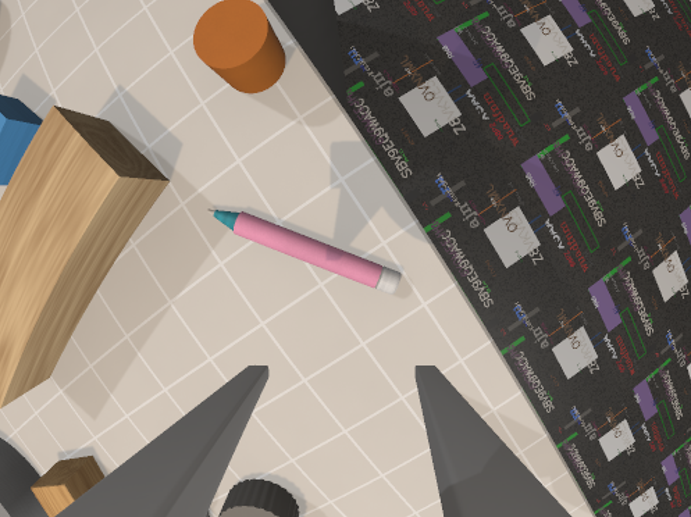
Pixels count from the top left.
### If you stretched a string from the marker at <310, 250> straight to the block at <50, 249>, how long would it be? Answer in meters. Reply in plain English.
From the marker at <310, 250> to the block at <50, 249> it is 0.126 meters.

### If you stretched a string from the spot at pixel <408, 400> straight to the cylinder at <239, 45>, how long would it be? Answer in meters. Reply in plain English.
From the spot at pixel <408, 400> to the cylinder at <239, 45> it is 0.195 meters.

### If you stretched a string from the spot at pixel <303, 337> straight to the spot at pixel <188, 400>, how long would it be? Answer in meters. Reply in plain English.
From the spot at pixel <303, 337> to the spot at pixel <188, 400> it is 0.082 meters.

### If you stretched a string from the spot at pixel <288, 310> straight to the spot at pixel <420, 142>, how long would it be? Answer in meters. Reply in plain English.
From the spot at pixel <288, 310> to the spot at pixel <420, 142> it is 0.826 meters.

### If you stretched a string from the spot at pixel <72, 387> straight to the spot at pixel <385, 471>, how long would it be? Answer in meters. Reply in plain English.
From the spot at pixel <72, 387> to the spot at pixel <385, 471> it is 0.205 meters.

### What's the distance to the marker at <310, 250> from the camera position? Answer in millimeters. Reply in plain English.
The marker at <310, 250> has a depth from the camera of 205 millimeters.

